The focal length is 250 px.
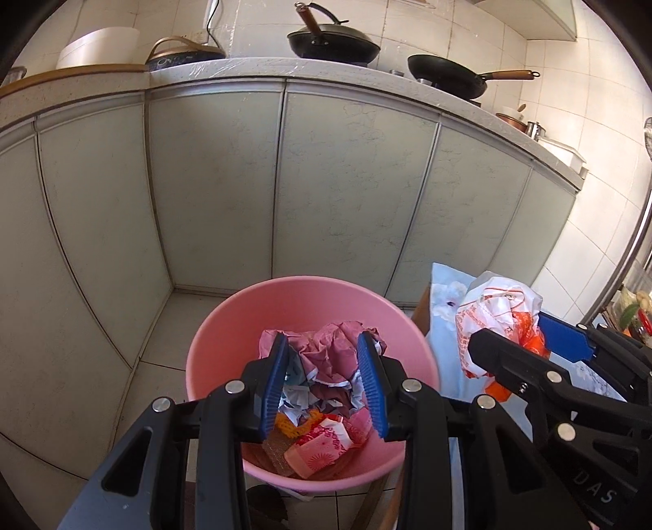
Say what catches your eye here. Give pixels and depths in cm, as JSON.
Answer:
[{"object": "crumpled dark-red paper wad", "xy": [334, 350], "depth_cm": 12.9}, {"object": "pink bin", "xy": [228, 326], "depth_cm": 24.8}, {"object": "cabinet doors", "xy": [350, 183], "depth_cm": 62.8}]

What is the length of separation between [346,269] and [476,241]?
47.0cm

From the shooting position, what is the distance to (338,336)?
0.136 meters

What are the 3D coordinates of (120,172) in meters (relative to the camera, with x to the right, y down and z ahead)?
(-0.490, -0.252, 0.416)

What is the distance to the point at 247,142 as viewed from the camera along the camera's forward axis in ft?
1.770

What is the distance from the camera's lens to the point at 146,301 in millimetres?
627

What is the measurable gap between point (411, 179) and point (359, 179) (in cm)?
14.7

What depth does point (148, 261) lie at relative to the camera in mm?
626

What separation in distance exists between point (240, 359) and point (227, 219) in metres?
0.507

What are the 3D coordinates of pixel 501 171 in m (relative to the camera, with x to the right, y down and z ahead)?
(0.552, -0.328, 0.588)

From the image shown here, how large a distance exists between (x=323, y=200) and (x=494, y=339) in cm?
61.5

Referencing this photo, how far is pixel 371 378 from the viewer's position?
9.1 cm

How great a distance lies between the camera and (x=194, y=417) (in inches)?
2.66

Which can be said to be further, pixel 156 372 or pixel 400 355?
pixel 156 372

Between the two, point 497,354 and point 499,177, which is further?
point 499,177

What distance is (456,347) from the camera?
0.241 m

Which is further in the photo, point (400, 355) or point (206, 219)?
point (206, 219)

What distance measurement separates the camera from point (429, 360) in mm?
214
